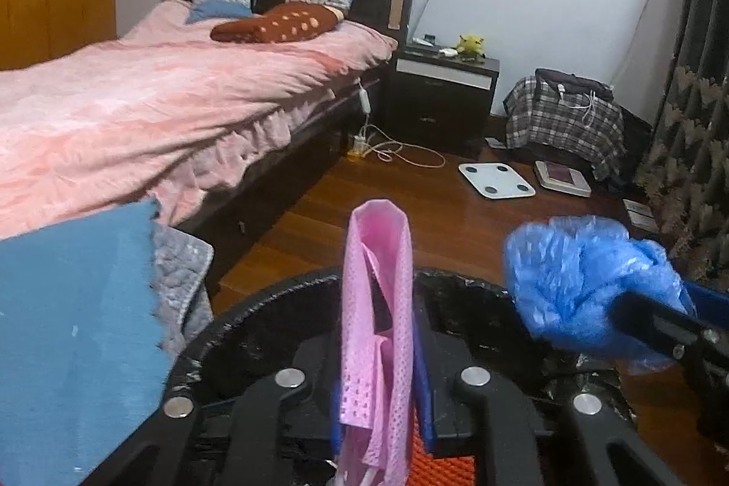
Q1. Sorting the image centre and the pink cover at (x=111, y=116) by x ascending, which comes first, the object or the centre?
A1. The object

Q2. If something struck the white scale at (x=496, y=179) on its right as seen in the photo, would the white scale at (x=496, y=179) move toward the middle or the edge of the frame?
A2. The middle

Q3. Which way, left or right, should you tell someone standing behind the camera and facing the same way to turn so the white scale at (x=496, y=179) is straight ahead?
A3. Right

